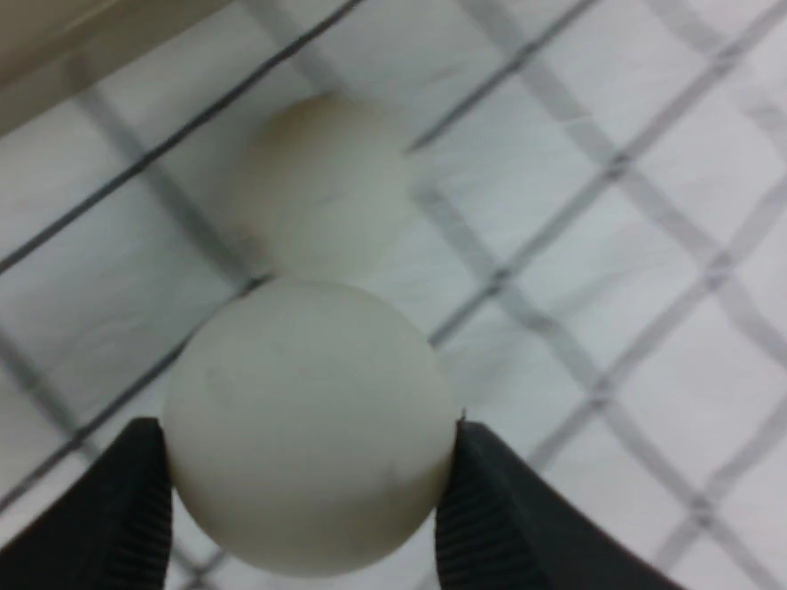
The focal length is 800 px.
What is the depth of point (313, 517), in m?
0.11
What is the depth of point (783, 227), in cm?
18.9
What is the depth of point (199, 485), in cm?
11.2
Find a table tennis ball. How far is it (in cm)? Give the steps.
Location: (322, 189)
Opposite edges: (235, 187), (409, 187)
Span in the image = 409 - 235 = 174 px
Physical span ≈ 3.8 cm
Distance = focal length × physical span / span in the image = 800 × 3.8 / 174 = 17.5 cm
